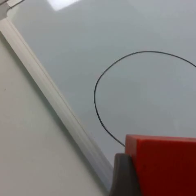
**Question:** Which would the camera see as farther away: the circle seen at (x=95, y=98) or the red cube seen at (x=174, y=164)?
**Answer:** the circle

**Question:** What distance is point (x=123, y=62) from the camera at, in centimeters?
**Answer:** 28.6 centimeters

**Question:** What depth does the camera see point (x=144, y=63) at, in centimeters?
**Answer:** 28.6 centimeters

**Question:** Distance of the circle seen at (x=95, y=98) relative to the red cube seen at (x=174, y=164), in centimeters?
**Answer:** 16.9 centimeters

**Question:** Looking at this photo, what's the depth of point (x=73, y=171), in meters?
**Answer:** 0.256 meters

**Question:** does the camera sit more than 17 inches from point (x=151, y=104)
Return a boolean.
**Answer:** false

